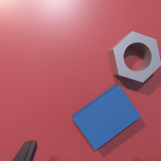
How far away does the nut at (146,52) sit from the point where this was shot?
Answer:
6.8 in
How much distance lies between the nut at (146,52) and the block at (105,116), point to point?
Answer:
2.7 in
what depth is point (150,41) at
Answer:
6.4 in
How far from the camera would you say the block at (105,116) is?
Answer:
6.6 in
